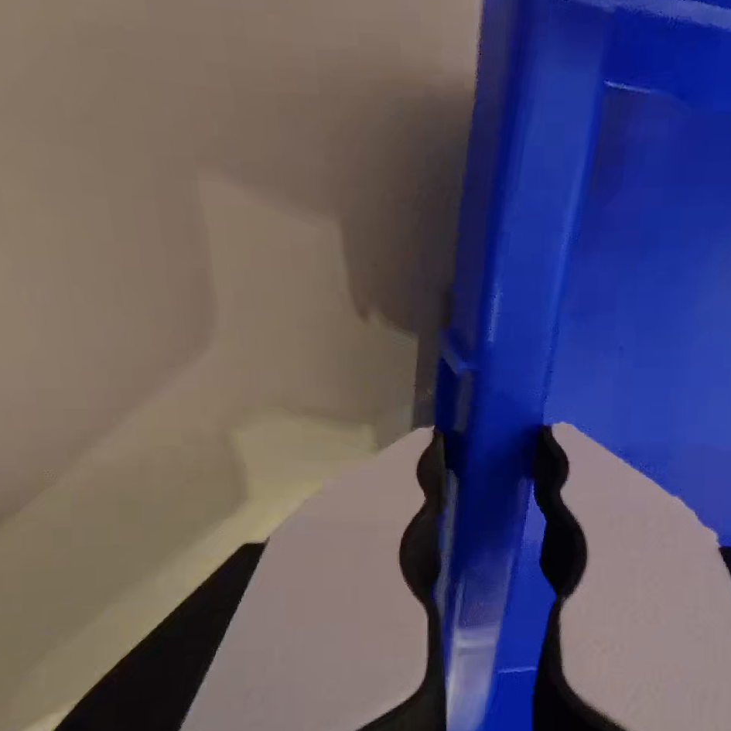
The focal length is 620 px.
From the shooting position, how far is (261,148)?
153mm

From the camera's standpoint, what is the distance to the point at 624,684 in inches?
2.43

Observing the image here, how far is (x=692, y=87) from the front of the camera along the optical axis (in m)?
0.14

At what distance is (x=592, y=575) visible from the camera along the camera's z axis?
0.08m

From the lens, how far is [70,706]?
19.6 cm

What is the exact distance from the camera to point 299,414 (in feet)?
0.56
